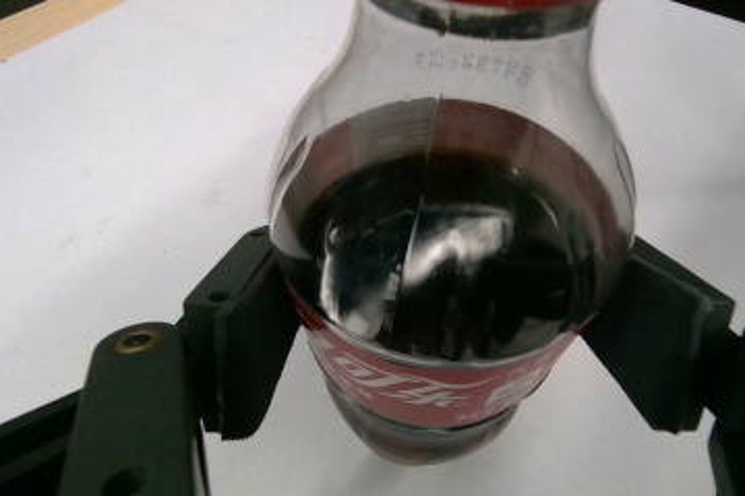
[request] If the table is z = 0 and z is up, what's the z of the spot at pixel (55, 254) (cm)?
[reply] Its height is 0.0 cm.
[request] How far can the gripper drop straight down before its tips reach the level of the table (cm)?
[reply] The tips are 10.2 cm up.
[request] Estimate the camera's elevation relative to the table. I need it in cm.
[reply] It's 20.2 cm up.
